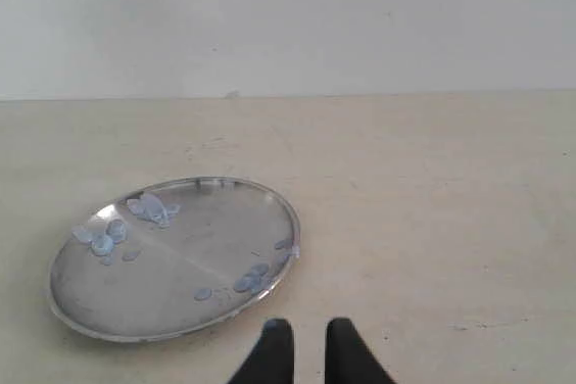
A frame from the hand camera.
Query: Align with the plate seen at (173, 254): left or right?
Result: left
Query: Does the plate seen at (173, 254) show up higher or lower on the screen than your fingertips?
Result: higher
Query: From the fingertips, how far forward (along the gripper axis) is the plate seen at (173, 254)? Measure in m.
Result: roughly 0.272m
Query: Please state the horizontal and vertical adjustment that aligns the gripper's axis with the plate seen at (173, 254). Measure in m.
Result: left by 0.111m / down by 0.099m
